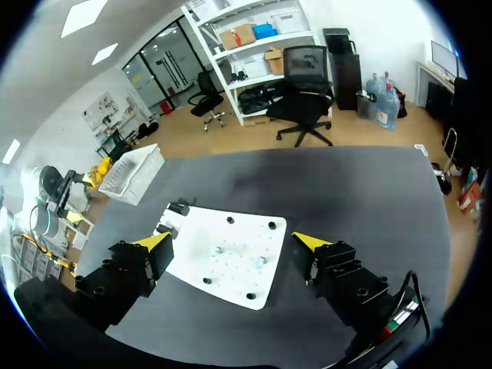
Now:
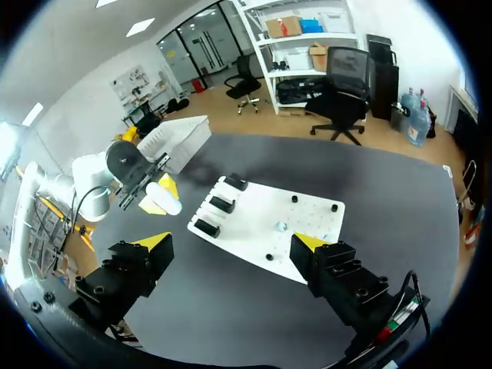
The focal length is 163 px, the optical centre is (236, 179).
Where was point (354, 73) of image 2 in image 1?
[313, 70]
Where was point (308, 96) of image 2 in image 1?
[269, 102]
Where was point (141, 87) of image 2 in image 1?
[110, 115]
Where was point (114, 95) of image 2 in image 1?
[85, 126]
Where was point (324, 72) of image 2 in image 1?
[282, 75]
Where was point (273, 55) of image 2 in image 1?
[232, 67]
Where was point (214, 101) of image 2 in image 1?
[181, 121]
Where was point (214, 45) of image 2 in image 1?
[176, 64]
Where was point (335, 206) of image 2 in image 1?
[273, 222]
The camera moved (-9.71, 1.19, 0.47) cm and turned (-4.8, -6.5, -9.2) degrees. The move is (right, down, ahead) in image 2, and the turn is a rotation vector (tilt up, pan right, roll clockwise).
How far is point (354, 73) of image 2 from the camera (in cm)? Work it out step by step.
In image 1: (313, 70)
Lens distortion: too large to triangulate
Estimated depth: about 93.7 cm
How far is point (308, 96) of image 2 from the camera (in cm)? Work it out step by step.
In image 1: (269, 102)
Lens distortion: too large to triangulate
Estimated depth: about 162.3 cm
